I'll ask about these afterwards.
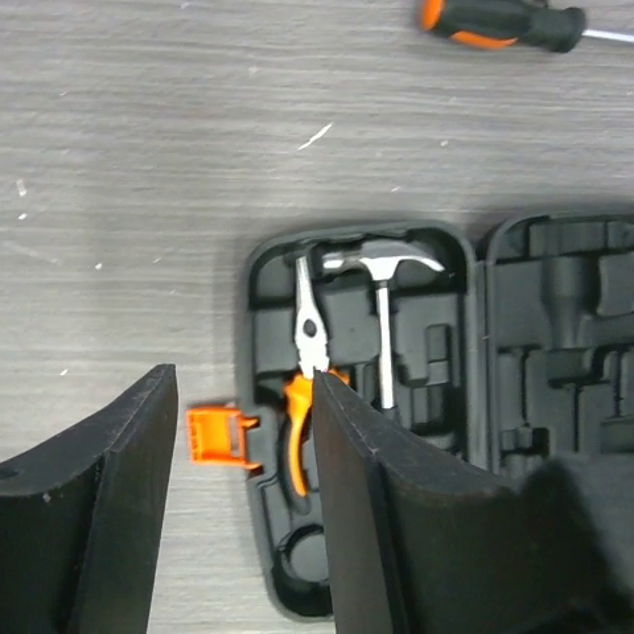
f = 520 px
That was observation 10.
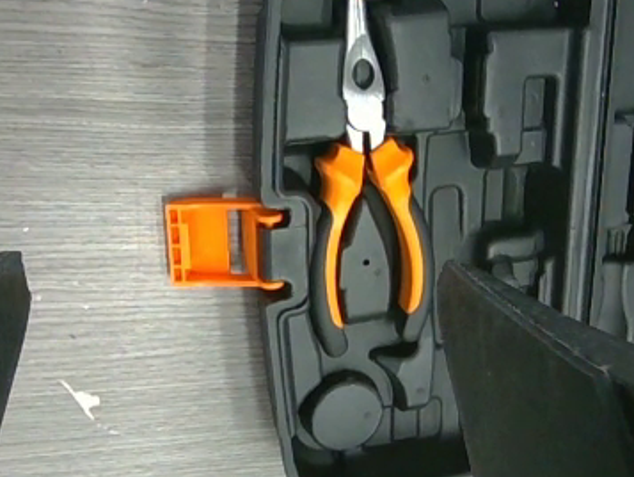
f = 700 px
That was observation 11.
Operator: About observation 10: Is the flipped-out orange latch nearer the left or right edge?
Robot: left
